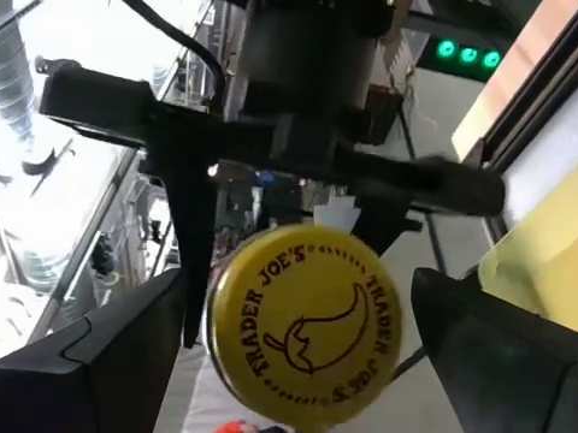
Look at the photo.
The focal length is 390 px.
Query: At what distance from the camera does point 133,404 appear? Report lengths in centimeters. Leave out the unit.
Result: 7.1
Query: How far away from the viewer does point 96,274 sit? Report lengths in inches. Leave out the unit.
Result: 172.8
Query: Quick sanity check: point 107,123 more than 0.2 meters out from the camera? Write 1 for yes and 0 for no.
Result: 0
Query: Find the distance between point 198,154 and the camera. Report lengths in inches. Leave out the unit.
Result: 5.4
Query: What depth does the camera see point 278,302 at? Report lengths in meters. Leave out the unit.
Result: 0.085
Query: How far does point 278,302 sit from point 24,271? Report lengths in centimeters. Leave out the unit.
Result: 419.5
